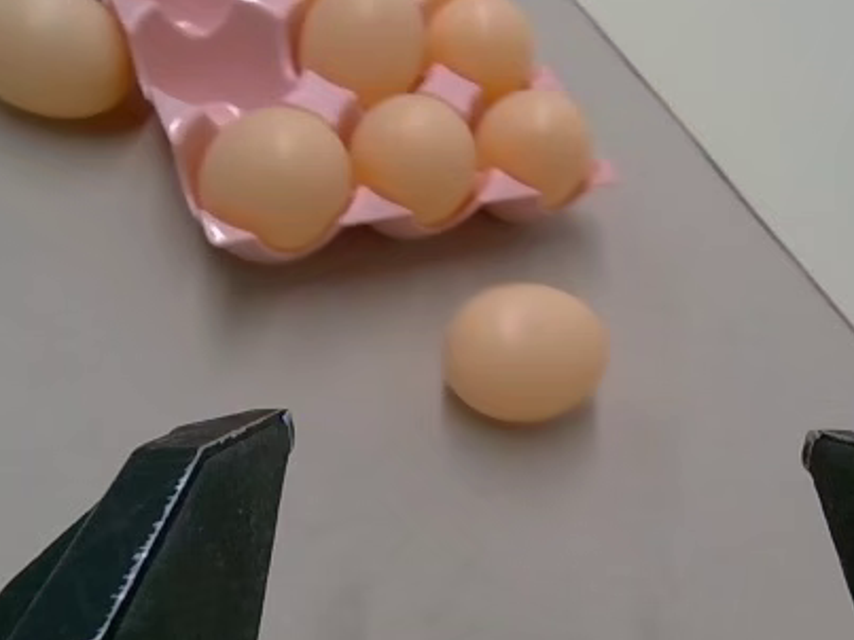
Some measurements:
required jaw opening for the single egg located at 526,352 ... 1.8 in
